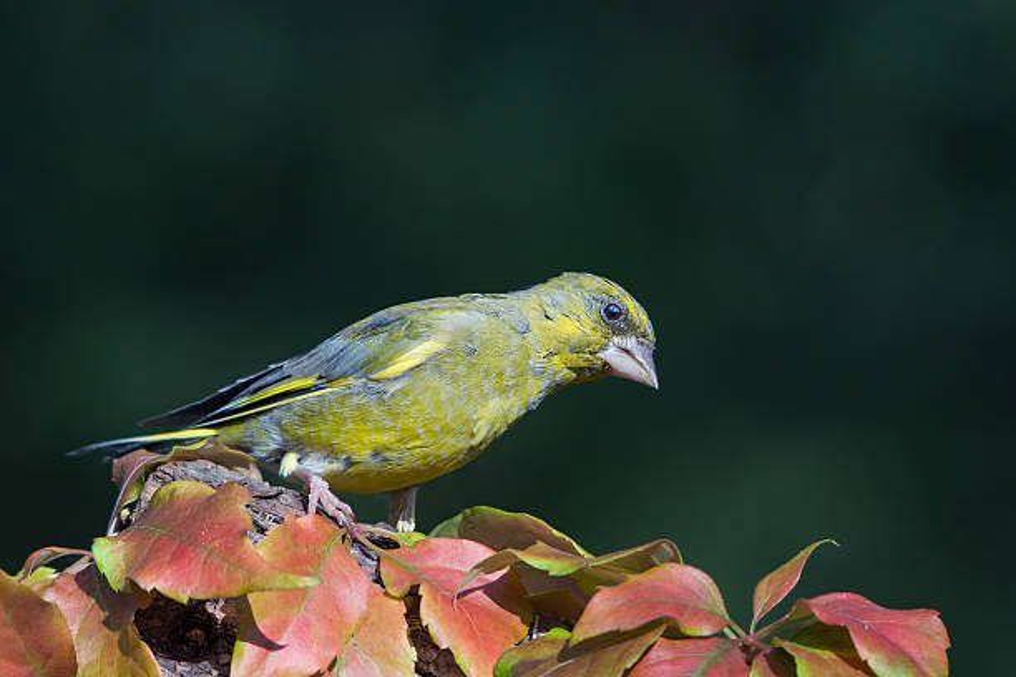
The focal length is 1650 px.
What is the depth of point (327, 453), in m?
0.384
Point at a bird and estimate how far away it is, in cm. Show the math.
Location: (415, 387)
Opposite edges: (72, 452), (649, 322)
Span in the image = √((649 - 72)² + (452 - 322)²) = 591 px
Physical span ≈ 14.3 cm
Depth = focal length × physical span / span in the image = 1650 × 14.3 / 591 = 39.9 cm
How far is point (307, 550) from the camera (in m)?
0.263
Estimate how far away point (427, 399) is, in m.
0.387
